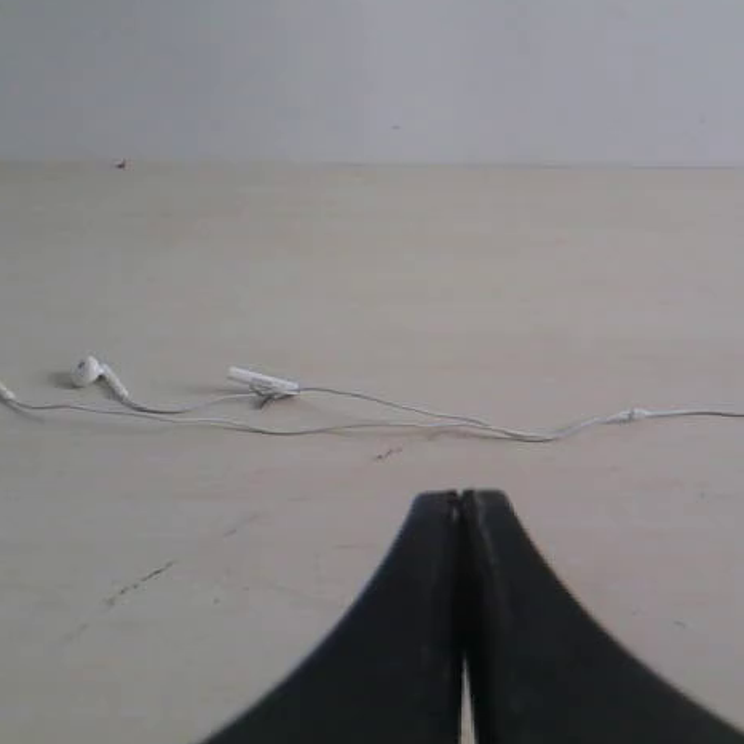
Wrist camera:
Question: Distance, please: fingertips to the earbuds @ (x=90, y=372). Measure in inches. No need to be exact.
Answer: Around 14 in.

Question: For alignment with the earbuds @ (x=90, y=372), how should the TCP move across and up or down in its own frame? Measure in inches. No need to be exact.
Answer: Left 8 in, down 4 in.

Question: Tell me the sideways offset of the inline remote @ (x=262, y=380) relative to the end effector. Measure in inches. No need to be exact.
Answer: Left 4 in.

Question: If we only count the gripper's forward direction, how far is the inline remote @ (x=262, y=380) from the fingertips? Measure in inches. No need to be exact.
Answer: Around 11 in.

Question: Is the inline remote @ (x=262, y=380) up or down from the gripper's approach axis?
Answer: Down.

